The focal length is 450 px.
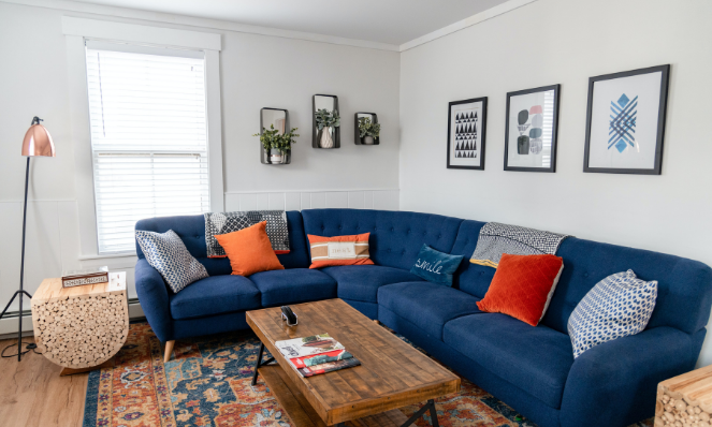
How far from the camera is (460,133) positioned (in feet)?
12.8

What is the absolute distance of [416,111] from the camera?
14.6 ft

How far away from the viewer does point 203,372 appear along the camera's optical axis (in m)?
2.80

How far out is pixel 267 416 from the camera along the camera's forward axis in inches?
91.7

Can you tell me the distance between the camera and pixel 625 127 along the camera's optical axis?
2.63 m

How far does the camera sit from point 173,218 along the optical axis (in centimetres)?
358

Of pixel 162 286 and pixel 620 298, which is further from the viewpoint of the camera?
pixel 162 286

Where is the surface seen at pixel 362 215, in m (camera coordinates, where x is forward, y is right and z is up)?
(4.13, 0.06, -0.01)

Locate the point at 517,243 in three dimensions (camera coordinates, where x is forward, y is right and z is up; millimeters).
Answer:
(2941, 1044, -191)

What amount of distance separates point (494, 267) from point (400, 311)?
686mm

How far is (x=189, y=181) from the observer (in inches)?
152

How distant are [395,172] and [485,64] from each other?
1.51 metres

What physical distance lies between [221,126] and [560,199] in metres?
2.75

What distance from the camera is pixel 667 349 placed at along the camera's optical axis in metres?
2.02

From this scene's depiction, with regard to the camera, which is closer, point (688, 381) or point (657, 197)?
point (688, 381)

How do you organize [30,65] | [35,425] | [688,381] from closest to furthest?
[688,381] < [35,425] < [30,65]

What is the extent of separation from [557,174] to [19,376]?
364cm

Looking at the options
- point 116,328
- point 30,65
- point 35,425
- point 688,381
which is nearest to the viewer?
point 688,381

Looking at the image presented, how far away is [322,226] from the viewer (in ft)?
13.3

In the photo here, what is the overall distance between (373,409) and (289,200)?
9.08 feet

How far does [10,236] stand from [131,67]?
1.55m

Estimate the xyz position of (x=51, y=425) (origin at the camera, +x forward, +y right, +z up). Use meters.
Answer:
(2.23, -1.50, -1.04)

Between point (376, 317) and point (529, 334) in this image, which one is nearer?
point (529, 334)
